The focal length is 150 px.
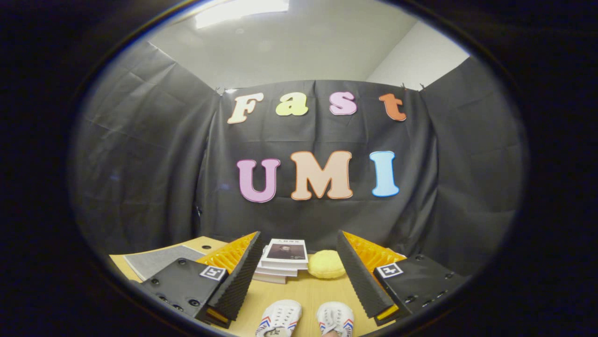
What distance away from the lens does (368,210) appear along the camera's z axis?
0.85 metres

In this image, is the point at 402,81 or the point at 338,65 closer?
the point at 402,81

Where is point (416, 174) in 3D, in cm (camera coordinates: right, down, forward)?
(73.6, 0.3, 79.9)

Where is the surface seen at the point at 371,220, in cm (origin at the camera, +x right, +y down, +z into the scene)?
(41.6, 32.1, 82.6)

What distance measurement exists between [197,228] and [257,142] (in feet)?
2.88

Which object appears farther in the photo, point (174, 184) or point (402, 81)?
point (402, 81)

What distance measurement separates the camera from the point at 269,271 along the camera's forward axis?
0.44 meters

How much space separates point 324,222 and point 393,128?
0.87 metres

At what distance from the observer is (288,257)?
1.619ft

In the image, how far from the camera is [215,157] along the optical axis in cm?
105.5

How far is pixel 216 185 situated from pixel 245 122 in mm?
613

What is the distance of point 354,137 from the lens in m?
0.94

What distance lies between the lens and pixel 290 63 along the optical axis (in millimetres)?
1598

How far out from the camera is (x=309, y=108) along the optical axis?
1.03 m

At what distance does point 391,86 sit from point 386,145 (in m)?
0.71

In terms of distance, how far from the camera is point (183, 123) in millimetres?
851

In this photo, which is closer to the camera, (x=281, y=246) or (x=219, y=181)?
(x=281, y=246)
